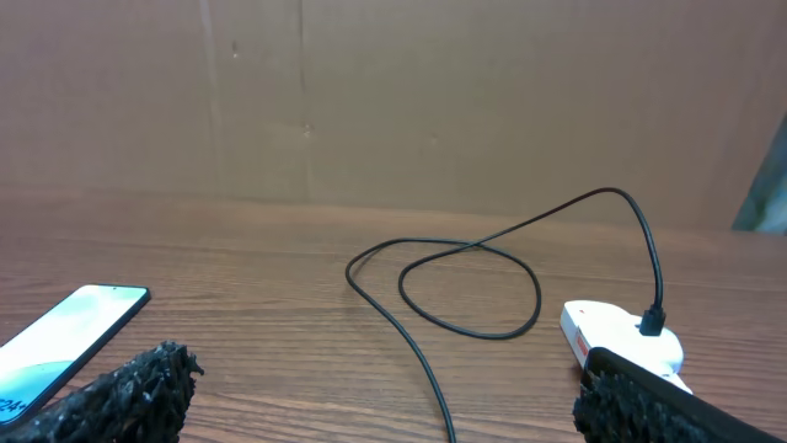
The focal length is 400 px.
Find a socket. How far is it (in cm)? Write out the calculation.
Position in the image: (615, 332)
Opposite edges: (561, 328), (683, 356)
Size in the image = √((683 − 561)² + (356 − 328)²) = 125 px
Physical size ≈ 9.9 cm
Depth = focal length × physical size / size in the image = 400 × 9.9 / 125 = 31.7 cm
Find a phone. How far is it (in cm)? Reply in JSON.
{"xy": [68, 339], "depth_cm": 34.0}
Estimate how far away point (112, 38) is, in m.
0.568
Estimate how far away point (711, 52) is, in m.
0.519
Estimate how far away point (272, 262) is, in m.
0.478
